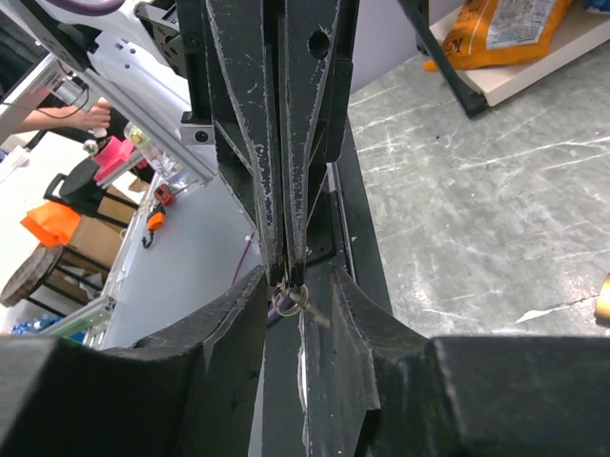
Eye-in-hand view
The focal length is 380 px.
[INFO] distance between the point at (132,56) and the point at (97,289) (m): 2.108
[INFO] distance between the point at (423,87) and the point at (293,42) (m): 0.506
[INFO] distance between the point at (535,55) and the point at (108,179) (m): 1.317
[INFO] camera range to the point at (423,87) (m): 0.574
